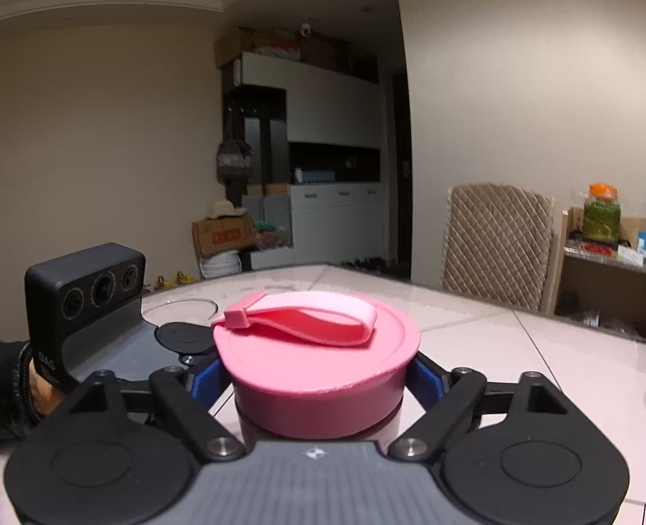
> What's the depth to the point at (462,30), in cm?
Estimated at 102.2 centimetres.
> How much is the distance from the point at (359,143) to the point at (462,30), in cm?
About 184.0 centimetres apart.
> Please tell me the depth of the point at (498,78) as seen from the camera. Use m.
About 0.992 metres.
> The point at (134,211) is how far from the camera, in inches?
Approximately 76.9 inches.
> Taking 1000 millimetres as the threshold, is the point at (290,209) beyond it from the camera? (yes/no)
Yes
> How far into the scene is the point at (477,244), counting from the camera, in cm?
Somewhere near 107.3 centimetres.
